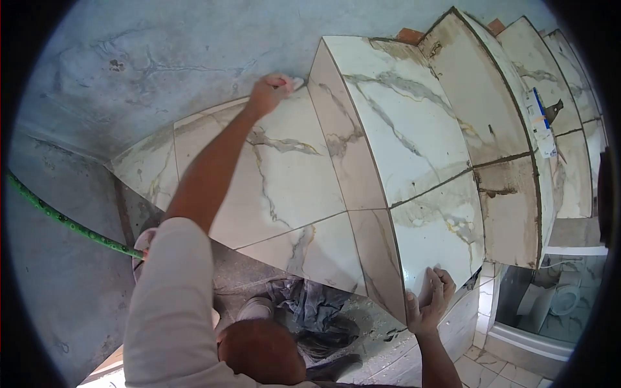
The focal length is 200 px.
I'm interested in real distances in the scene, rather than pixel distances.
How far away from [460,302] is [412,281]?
2.716 feet

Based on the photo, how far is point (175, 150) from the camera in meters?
0.429

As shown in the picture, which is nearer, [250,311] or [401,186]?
[401,186]

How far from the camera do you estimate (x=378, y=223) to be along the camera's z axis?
357 millimetres

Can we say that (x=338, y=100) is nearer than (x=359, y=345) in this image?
Yes

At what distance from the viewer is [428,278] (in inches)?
12.28

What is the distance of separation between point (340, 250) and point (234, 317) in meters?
0.419

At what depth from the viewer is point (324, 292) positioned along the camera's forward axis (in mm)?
566

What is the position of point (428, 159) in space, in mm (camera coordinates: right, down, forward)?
(234, -76, 341)

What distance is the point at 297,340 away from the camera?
546 millimetres

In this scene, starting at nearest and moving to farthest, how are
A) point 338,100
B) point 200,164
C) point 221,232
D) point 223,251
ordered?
point 200,164
point 338,100
point 221,232
point 223,251

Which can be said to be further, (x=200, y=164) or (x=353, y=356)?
(x=353, y=356)

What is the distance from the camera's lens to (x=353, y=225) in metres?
0.489

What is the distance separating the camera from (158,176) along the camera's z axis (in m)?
0.418

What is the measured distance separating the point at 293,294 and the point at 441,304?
0.406 meters

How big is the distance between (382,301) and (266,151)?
46.6 centimetres

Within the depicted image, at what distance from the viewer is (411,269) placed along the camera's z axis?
1.021 feet

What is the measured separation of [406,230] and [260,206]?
324mm

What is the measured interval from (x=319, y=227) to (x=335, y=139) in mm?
215

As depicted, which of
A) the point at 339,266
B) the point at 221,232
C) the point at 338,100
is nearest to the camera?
the point at 338,100

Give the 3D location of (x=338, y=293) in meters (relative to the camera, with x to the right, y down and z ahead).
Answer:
(0.088, 0.303, 0.572)

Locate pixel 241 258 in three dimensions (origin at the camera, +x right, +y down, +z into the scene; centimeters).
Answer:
(-20.8, 18.3, 55.9)

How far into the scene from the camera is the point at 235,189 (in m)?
0.451
